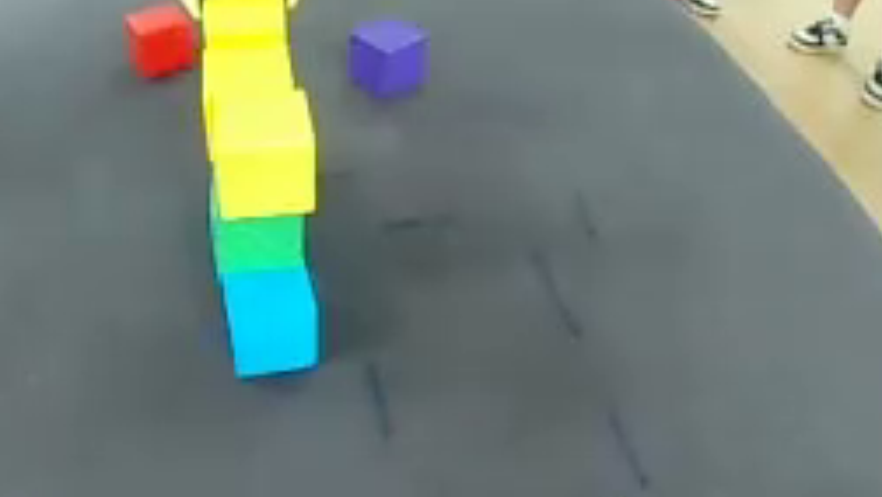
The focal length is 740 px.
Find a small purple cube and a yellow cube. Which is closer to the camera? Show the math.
Small purple cube: pixel (383, 47), depth ≈ 37.6 cm
Yellow cube: pixel (257, 141), depth ≈ 21.7 cm
Compare the depths: 21.7 < 37.6
Answer: yellow cube
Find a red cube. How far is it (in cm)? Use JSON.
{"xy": [166, 40], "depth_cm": 39.5}
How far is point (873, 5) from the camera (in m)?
2.317
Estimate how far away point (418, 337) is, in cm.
28.0
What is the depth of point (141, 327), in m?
0.282
